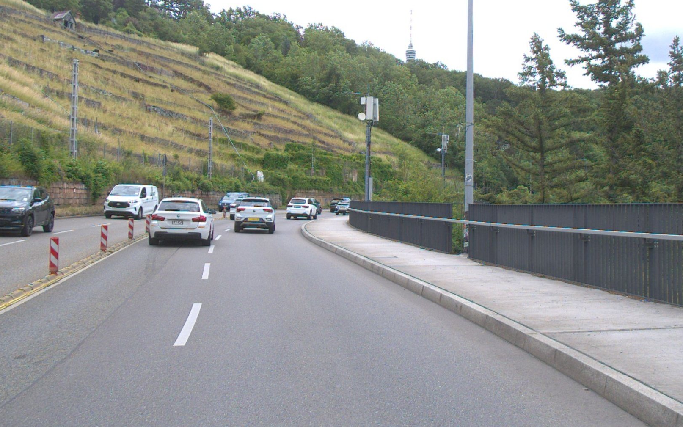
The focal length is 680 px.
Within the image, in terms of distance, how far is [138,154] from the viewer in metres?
60.1

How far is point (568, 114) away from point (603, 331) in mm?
22571

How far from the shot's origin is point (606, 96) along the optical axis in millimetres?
23616

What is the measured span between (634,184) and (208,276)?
671 inches

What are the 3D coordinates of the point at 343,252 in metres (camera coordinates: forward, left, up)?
(19.35, -0.07, -1.04)

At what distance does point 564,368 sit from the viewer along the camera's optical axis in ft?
20.8

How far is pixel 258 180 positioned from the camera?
80097mm

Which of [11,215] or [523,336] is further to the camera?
[11,215]

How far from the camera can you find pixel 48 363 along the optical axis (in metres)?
6.53

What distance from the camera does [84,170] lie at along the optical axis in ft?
135

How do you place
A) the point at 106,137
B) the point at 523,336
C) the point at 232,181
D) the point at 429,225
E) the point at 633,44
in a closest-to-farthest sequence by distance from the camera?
the point at 523,336 → the point at 429,225 → the point at 633,44 → the point at 106,137 → the point at 232,181

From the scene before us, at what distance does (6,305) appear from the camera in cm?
963

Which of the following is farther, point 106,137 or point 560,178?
point 106,137

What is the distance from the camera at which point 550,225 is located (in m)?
12.4

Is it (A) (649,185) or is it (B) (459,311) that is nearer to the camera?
(B) (459,311)

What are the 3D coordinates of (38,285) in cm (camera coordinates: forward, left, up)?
(1147, 499, -112)

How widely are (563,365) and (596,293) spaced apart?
4.05 metres

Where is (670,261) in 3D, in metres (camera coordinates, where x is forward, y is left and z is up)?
(9.11, -4.45, -0.62)

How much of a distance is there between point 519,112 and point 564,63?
453cm

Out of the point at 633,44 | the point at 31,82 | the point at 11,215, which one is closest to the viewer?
the point at 11,215

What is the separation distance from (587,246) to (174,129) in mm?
70995

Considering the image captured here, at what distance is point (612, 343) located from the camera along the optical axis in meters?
6.53

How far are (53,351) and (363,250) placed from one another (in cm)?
1206
